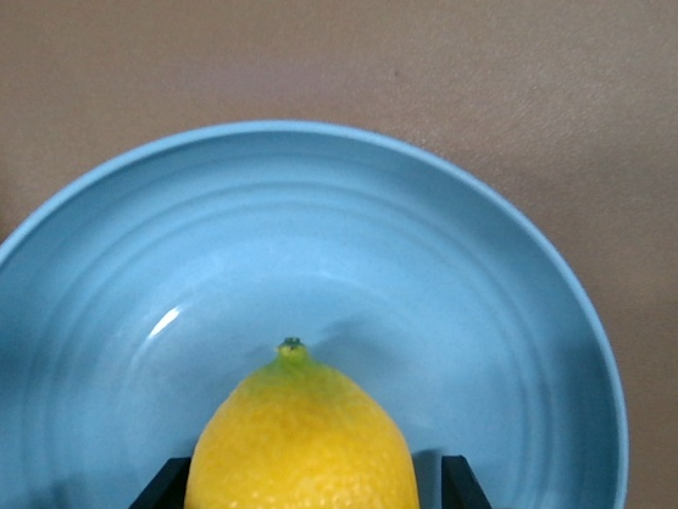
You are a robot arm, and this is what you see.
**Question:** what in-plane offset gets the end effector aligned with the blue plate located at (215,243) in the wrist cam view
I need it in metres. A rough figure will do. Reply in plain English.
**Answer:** That's 0.03 m to the left and 0.08 m up.

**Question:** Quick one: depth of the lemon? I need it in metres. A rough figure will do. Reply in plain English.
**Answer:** It's roughly 0.10 m from the lens.

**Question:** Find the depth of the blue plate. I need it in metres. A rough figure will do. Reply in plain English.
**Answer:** 0.14 m or so.

